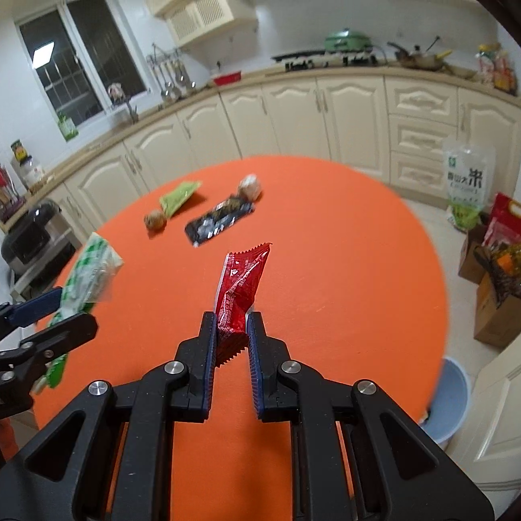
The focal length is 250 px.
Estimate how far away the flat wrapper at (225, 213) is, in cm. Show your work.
Actual span ≈ 9.5 cm
Edges: (188, 237), (247, 200)
Span in pixels = √((247 − 188)² + (237 − 200)²) = 70 px
Depth = focal length × actual span / span in pixels = 250 × 9.5 / 70 = 33.9 cm
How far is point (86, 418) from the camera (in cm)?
5.1
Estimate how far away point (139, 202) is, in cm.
48.9
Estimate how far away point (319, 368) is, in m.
0.157
